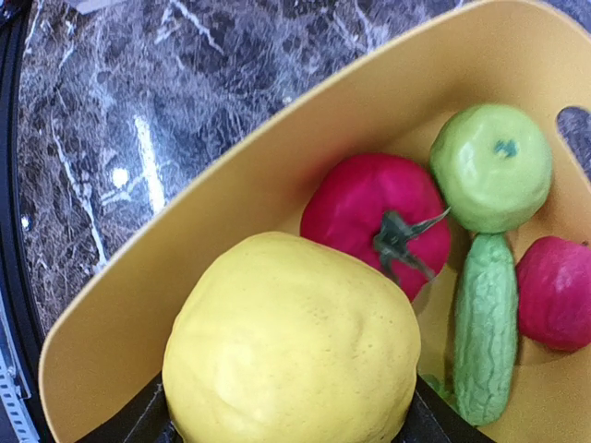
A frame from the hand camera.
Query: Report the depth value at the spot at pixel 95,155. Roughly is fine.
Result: Estimated at 23 cm.
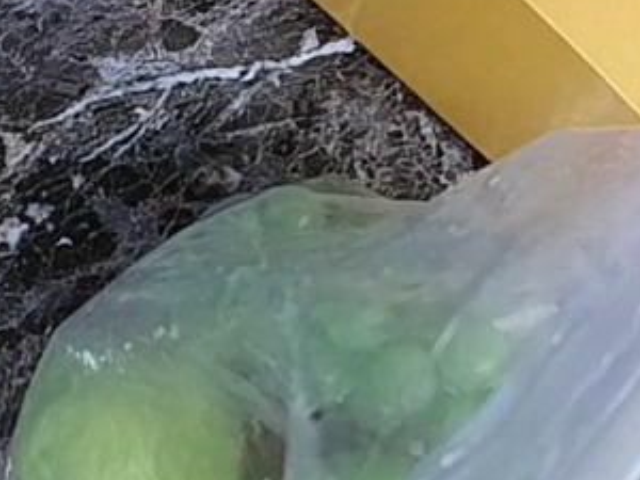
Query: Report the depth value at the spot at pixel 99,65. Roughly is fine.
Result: Estimated at 30 cm.
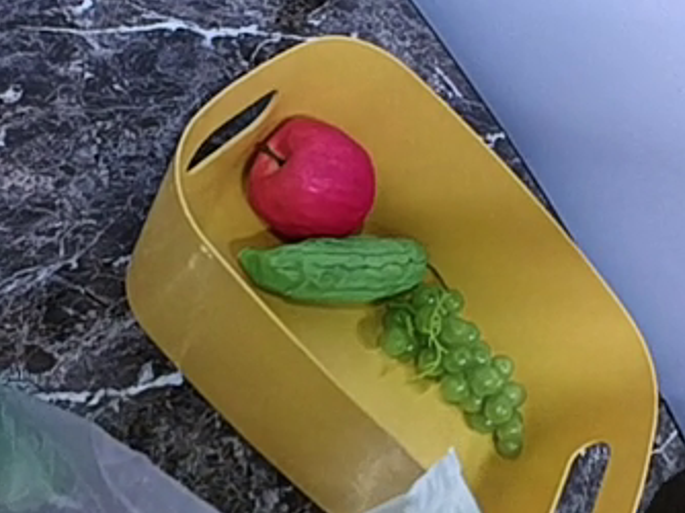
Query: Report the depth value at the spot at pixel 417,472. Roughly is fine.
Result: Estimated at 29 cm.
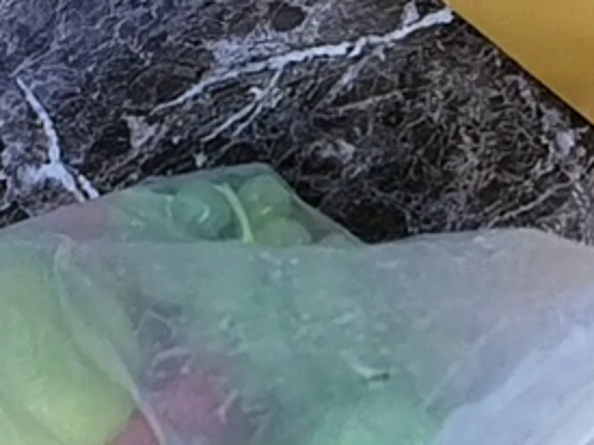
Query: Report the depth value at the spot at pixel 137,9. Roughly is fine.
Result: Estimated at 32 cm.
